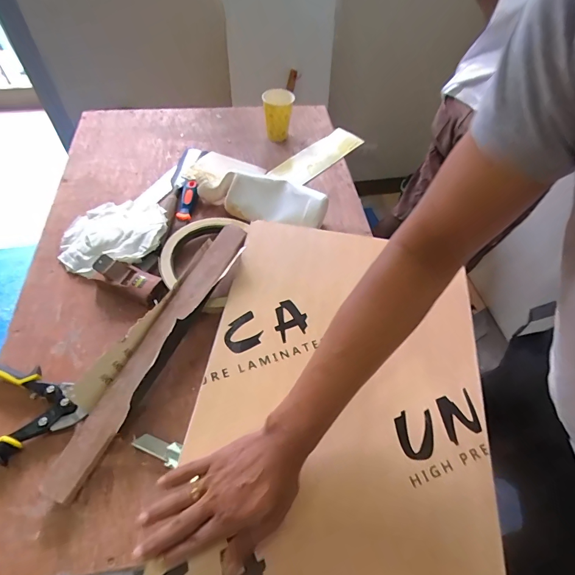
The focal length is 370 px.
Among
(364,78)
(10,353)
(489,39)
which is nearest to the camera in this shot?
(10,353)

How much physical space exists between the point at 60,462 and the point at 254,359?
9.92 inches

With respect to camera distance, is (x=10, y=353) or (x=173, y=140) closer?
(x=10, y=353)

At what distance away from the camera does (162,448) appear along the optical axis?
1.517 feet

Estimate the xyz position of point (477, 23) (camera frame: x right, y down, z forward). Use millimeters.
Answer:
(717, -997, 1403)

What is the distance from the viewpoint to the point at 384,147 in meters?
1.651

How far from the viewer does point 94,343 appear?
1.803 ft

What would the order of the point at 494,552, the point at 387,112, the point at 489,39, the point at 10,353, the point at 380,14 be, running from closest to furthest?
the point at 494,552
the point at 10,353
the point at 489,39
the point at 380,14
the point at 387,112

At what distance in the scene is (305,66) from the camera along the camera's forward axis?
1307 mm

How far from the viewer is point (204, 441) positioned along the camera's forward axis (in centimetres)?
43.7

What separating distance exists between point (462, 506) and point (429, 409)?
0.109m

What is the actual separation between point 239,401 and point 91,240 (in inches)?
15.18

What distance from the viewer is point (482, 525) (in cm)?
41.3

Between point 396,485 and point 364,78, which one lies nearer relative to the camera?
point 396,485

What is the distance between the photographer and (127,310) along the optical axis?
568 millimetres

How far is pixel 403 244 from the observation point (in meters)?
0.376

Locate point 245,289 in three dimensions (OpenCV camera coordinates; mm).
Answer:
(-63, 3, 562)

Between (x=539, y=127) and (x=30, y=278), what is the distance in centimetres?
68.6

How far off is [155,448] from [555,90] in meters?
0.517

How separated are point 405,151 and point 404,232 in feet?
4.961

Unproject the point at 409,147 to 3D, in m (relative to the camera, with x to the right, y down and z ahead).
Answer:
(0.559, -0.642, 1.700)

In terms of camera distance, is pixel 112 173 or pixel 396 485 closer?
pixel 396 485

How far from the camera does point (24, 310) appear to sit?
571 millimetres
